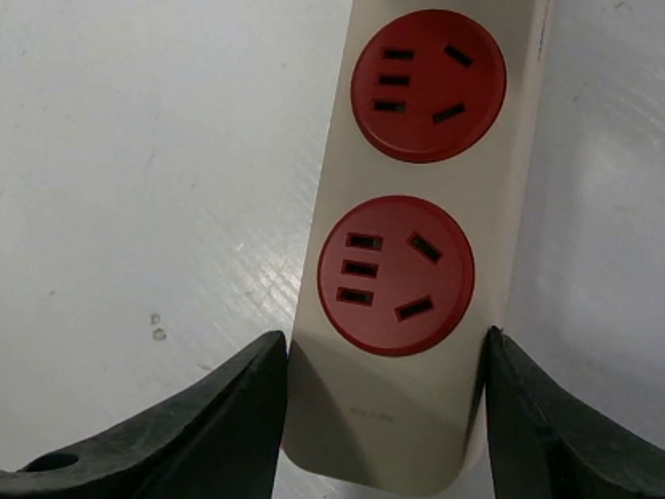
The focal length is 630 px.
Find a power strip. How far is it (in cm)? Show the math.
Pixel: (399, 304)
Endpoints: (324, 163), (523, 199)
Size in pixels = √((523 - 324)² + (199 - 163)²) = 202 px
Physical size ≈ 4.8 cm
Distance = focal length × physical size / size in pixels = 630 × 4.8 / 202 = 15.0 cm
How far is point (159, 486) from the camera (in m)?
0.07
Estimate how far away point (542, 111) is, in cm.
16.9
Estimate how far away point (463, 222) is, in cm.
14.1
